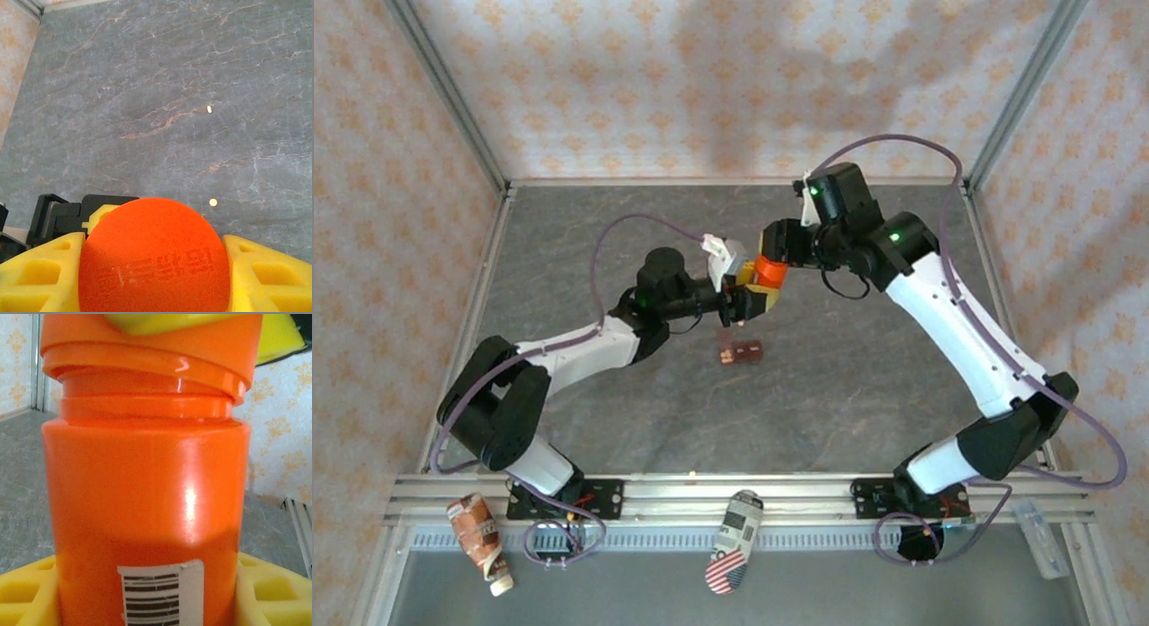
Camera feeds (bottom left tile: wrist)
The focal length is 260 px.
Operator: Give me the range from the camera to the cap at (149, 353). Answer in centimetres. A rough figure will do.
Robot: Approximately 5 cm.
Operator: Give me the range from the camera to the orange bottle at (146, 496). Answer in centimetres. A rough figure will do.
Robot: Approximately 5 cm.
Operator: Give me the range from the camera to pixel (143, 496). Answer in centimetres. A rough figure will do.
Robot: Approximately 5 cm.
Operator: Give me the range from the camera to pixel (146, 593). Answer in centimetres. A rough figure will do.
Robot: Approximately 5 cm.
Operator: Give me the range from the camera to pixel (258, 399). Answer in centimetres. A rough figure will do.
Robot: Approximately 58 cm.
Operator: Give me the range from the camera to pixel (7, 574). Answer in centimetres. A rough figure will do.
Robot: Approximately 7 cm.
